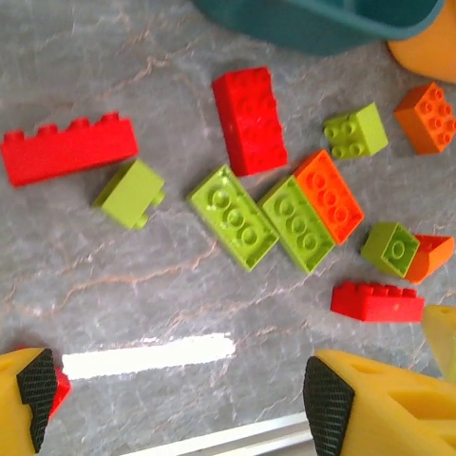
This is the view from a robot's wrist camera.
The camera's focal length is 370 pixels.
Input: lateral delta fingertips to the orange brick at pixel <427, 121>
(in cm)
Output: 19.6 right
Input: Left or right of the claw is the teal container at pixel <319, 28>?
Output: right
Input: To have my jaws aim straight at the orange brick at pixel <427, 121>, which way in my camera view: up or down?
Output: up
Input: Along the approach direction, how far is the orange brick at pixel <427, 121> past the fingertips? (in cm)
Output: 23.5
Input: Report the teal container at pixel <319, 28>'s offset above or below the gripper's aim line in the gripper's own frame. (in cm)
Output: 8.3 up
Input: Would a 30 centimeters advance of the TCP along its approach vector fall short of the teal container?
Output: no
